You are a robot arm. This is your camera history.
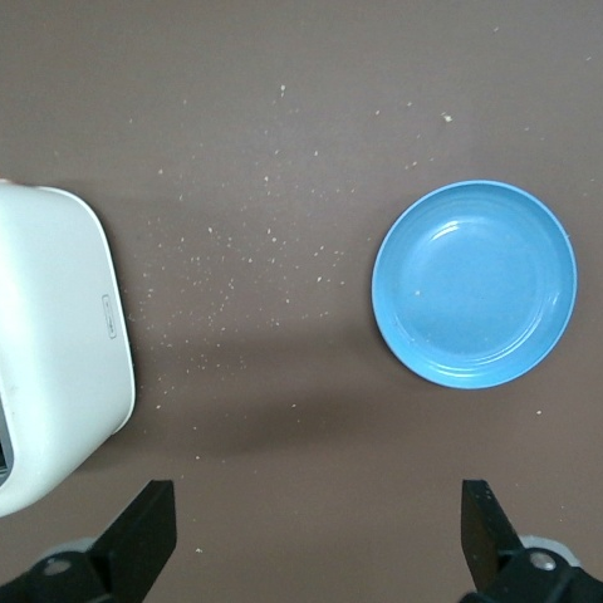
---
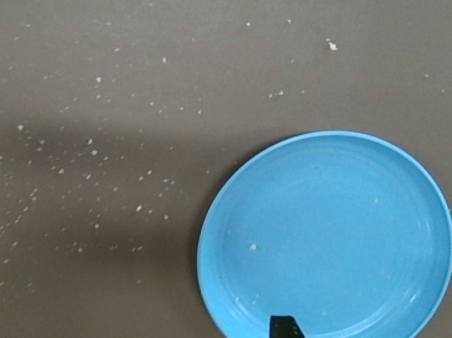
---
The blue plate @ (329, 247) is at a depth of 38.1 centimetres.
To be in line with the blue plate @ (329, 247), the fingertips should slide 14.5 centimetres to the right.
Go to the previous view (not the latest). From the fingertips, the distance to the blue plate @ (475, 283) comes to 34.9 centimetres.
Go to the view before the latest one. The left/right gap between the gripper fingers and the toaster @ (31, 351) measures 18.9 centimetres to the left.
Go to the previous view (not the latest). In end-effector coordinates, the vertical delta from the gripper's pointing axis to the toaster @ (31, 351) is 2.2 centimetres up.
